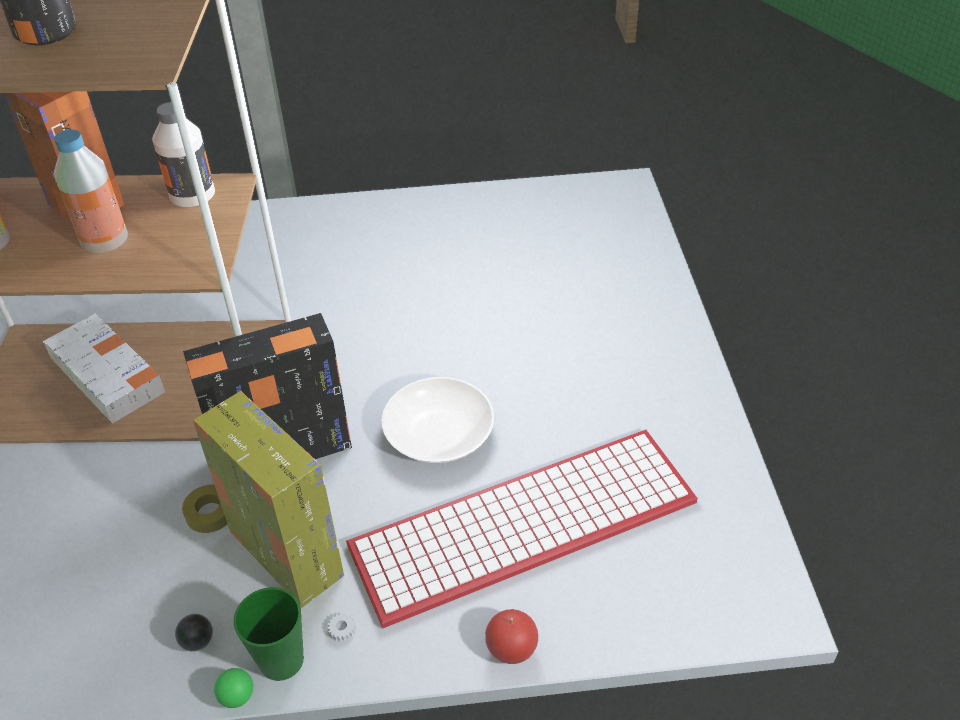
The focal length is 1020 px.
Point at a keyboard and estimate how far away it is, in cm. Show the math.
Location: (516, 526)
Opposite edges: (364, 584), (670, 462)
Span in pixels = √((670 − 364)² + (584 − 462)²) = 329 px
Physical span ≈ 43.0 cm
Depth = focal length × physical span ÷ span in pixels = 1020 × 43.0 ÷ 329 = 133.3 cm
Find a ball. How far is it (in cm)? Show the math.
Location: (233, 687)
Opposite edges: (220, 674), (246, 700)
Span in pixels = √((246 − 220)² + (700 − 674)²) = 37 px
Physical span ≈ 4.1 cm
Depth = focal length × physical span ÷ span in pixels = 1020 × 4.1 ÷ 37 = 113.0 cm
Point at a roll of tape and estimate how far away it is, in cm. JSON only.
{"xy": [198, 502], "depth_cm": 133.2}
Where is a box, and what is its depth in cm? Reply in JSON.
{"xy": [279, 380], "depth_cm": 127.1}
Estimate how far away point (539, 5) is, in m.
3.712
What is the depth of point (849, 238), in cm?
273.4
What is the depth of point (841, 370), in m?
2.392
